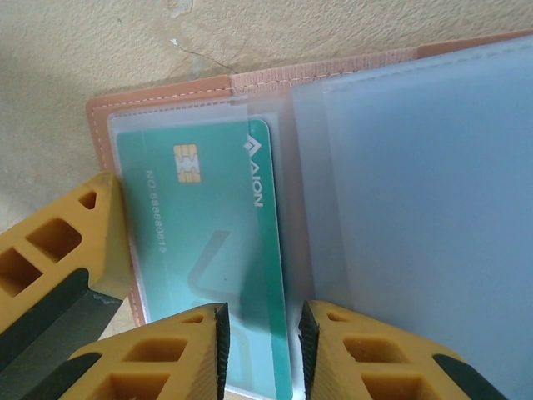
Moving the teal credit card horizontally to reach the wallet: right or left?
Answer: Right
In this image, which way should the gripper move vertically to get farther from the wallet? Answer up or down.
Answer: Down
